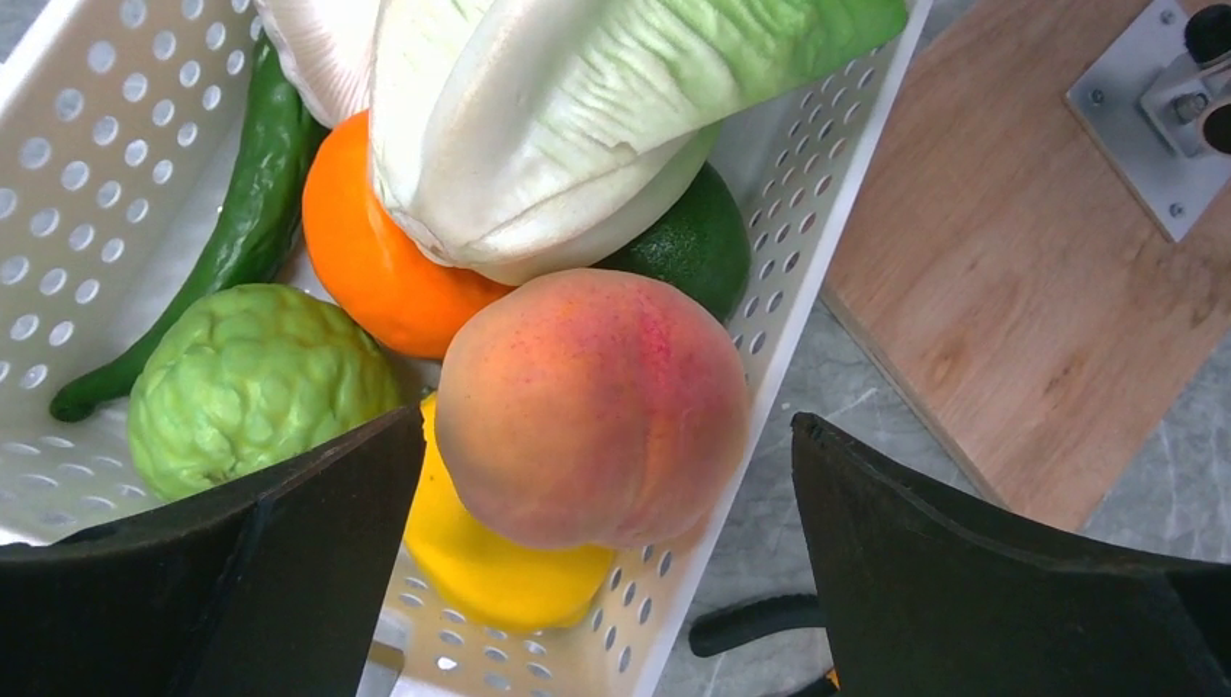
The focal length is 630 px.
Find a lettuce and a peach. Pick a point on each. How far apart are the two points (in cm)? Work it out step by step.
Lettuce: at (581, 131), depth ≈ 13.7 cm
Peach: at (588, 394), depth ≈ 13.7 cm
Difference in the image plane ≈ 5.7 cm
Depth difference = 13.7 - 13.7 = 0.0 cm
Total distance = √(difference in the image plane² + depth difference²) = √(5.7² + 0.0²) = 5.7 cm
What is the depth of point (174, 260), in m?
0.221
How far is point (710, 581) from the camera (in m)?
0.265
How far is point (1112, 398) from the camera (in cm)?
31.3
